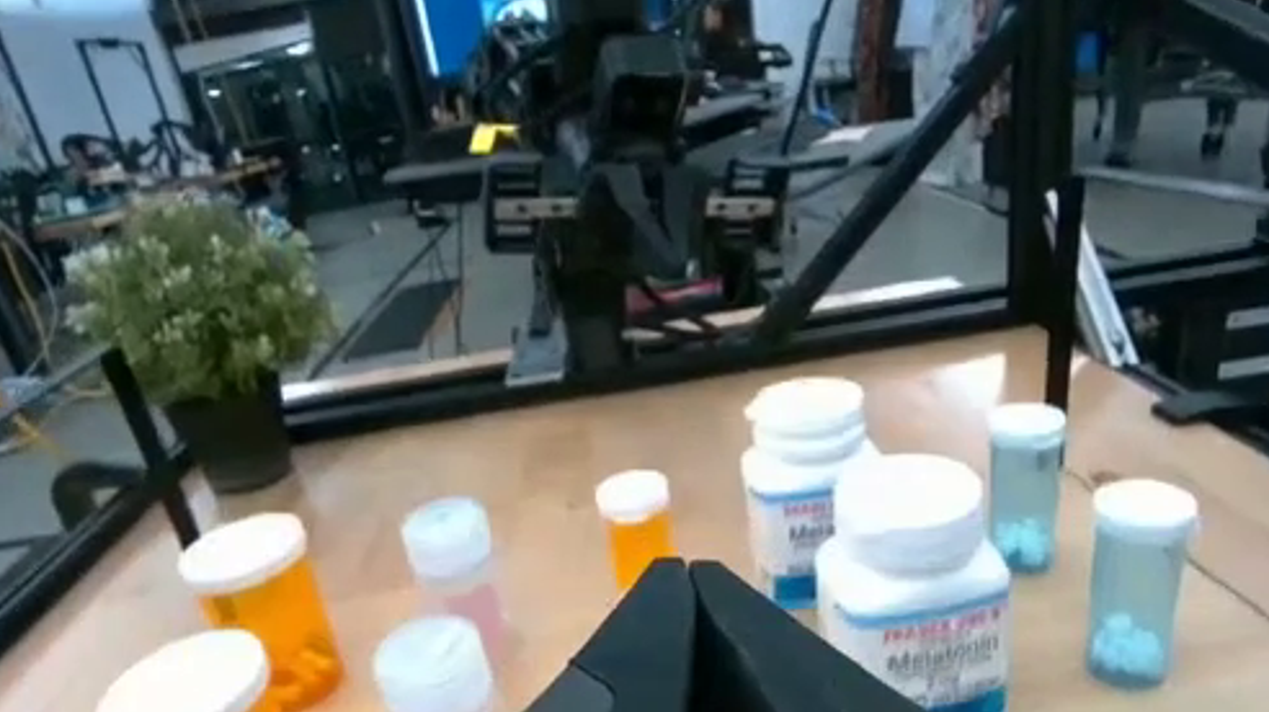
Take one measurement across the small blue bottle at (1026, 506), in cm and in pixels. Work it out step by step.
Physical span ~ 6.5 cm
Endpoints: (1026, 403), (1026, 571)
Span in the image = 571 - 403 = 168 px
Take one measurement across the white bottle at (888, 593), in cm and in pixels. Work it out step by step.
Physical span ~ 5.0 cm
Endpoints: (821, 593), (1007, 593)
Span in the image = 1007 - 821 = 186 px
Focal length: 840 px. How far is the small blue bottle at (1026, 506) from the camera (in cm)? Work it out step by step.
Distance = focal length * physical span / span in the image = 840 * 6.5 / 168 = 32.5 cm
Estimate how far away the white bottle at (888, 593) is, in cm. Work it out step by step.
Distance = focal length * physical span / span in the image = 840 * 5.0 / 186 = 22.6 cm
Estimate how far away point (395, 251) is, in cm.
491.2
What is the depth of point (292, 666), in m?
0.319
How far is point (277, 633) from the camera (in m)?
0.310
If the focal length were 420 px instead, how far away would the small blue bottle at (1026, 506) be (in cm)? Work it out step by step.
Distance = focal length * physical span / span in the image = 420 * 6.5 / 168 = 16.2 cm
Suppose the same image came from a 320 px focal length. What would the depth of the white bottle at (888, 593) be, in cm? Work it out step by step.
Distance = focal length * physical span / span in the image = 320 * 5.0 / 186 = 8.6 cm
